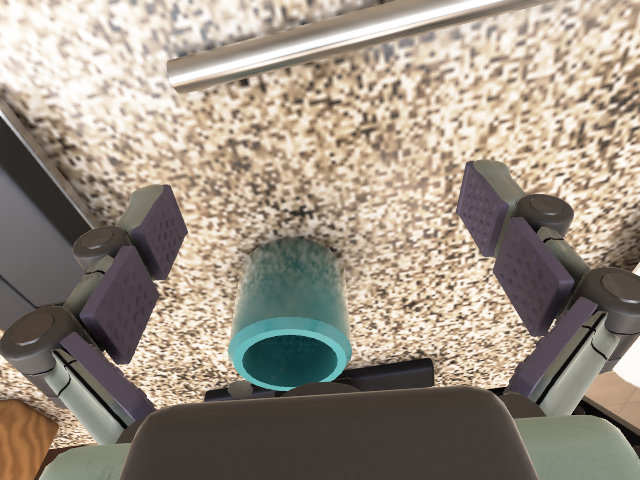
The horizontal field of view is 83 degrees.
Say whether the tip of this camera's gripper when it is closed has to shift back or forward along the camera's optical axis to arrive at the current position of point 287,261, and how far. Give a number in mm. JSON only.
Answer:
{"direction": "forward", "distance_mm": 38}

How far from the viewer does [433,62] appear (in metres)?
0.140

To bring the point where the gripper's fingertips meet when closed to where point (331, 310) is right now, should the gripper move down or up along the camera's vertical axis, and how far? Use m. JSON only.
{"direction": "down", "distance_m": 0.048}

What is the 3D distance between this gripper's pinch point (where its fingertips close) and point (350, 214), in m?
0.049

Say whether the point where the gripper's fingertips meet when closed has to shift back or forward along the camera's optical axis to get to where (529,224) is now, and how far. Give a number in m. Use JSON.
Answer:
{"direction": "back", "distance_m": 0.035}

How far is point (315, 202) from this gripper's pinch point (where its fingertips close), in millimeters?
41

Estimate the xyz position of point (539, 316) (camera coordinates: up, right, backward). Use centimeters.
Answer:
(-2.0, 5.7, -9.4)

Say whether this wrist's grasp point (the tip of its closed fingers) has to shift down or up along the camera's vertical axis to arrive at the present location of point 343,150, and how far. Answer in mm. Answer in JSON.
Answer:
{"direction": "up", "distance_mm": 23}

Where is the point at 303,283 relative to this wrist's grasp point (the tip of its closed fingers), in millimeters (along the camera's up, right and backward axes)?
(-36, -7, -29)

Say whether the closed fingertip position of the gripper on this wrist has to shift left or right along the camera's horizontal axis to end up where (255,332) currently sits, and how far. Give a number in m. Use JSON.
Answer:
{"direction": "left", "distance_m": 0.027}

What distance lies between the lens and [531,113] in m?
0.154

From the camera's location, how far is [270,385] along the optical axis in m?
0.181

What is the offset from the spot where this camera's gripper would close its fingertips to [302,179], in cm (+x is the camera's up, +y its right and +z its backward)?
(1.2, -0.8, -3.2)

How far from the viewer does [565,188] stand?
0.180 metres

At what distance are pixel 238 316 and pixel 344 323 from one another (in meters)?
0.049

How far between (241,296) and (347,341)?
5.5 centimetres

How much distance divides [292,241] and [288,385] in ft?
0.238

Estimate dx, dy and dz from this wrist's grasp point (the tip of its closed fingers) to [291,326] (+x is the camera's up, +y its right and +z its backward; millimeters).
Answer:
(-52, -12, -13)

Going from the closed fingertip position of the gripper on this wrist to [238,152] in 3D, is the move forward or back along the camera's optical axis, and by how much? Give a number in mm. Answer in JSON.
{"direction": "forward", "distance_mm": 22}

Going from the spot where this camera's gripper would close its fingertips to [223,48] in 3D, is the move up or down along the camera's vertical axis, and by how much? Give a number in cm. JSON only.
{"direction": "up", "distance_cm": 5.0}
